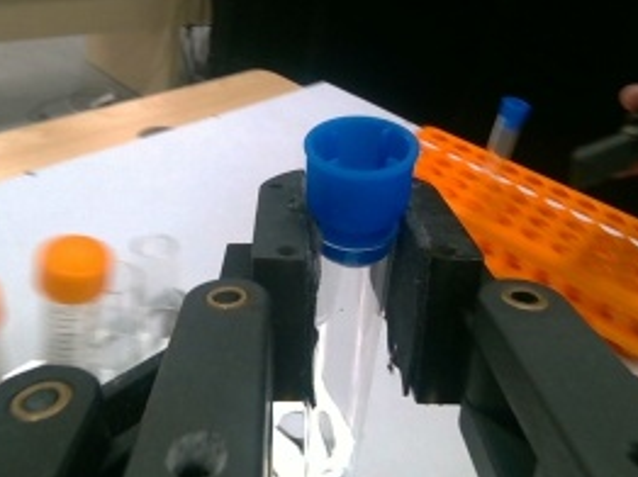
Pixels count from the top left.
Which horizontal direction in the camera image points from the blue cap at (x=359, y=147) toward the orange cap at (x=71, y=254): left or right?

Left.

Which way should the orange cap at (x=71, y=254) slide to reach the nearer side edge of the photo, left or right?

Left.

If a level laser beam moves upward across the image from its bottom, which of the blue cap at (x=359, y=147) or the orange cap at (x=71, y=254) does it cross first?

The orange cap.

